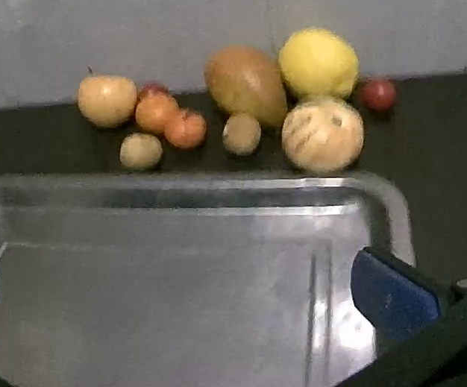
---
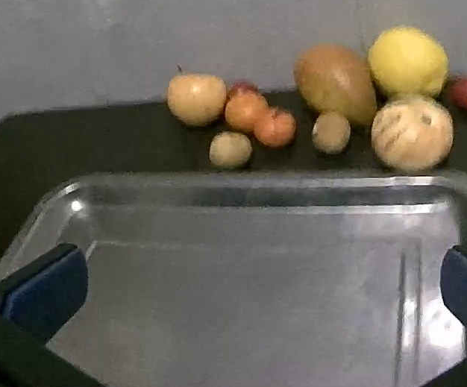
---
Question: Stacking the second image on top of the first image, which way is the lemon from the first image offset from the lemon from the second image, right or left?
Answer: left

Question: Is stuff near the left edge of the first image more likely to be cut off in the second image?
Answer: no

